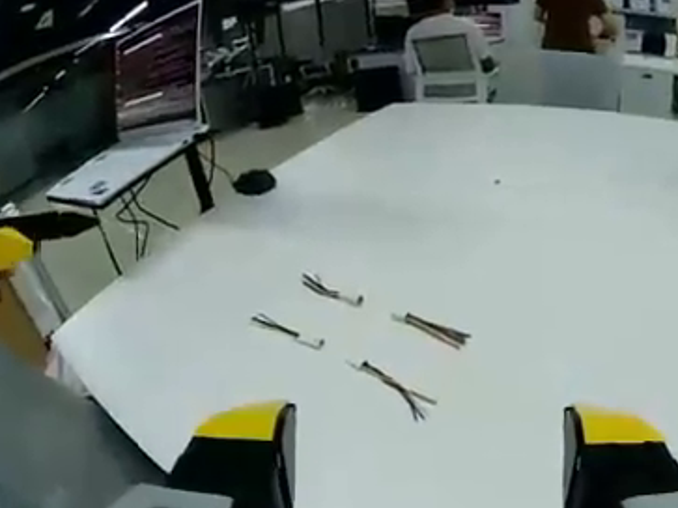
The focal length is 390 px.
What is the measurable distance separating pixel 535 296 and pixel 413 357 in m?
0.145

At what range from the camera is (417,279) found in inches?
17.15

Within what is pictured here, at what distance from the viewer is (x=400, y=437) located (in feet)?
0.903

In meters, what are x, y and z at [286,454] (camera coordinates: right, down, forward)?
(-0.016, 0.054, 0.096)

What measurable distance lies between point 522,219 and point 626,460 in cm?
47.9

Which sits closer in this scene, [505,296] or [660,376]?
[660,376]

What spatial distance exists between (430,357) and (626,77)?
2.757 meters

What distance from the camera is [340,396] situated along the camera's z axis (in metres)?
0.322

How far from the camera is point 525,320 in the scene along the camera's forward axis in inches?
13.50

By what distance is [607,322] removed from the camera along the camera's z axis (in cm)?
30.7

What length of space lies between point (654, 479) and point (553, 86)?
1.423 m

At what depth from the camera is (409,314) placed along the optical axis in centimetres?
38.3

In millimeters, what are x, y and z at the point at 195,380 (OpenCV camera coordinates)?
(-150, 126, 370)

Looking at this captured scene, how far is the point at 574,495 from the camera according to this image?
6.8cm

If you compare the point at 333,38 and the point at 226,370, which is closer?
the point at 226,370

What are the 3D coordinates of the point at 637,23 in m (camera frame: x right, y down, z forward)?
(3.675, -3.024, 3.326)

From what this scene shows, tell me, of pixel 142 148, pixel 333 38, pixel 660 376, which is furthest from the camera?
pixel 333 38

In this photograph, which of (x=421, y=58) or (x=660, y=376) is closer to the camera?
(x=660, y=376)

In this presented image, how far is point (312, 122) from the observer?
4.401 meters

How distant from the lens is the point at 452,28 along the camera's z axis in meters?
2.137

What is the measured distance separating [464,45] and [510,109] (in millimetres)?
1520

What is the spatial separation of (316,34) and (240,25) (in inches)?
45.89

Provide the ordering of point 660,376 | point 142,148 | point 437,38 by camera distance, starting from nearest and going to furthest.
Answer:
point 660,376
point 142,148
point 437,38
